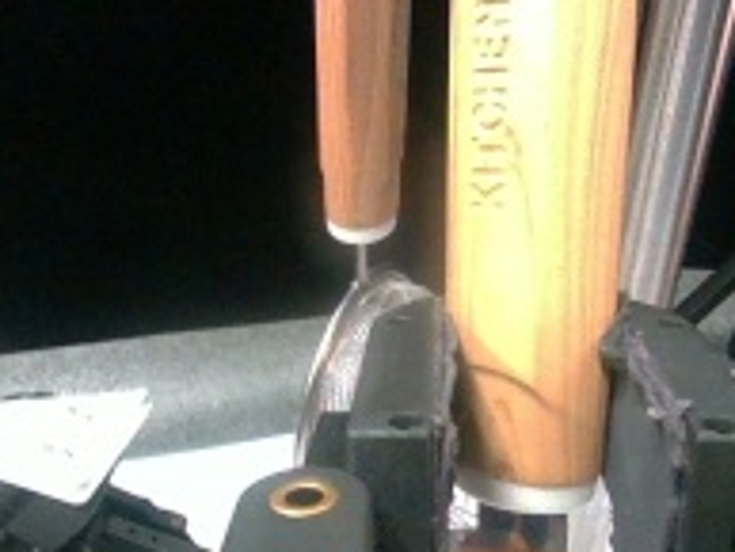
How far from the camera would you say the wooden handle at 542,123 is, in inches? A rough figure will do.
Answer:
4 inches
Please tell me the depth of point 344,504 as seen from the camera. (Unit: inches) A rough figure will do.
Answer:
3 inches
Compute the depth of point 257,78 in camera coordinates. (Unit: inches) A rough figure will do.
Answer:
46 inches
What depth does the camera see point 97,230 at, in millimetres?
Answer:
1228 millimetres
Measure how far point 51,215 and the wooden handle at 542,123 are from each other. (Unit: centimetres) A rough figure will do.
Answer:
120 centimetres
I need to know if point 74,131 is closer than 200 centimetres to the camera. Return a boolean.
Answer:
true
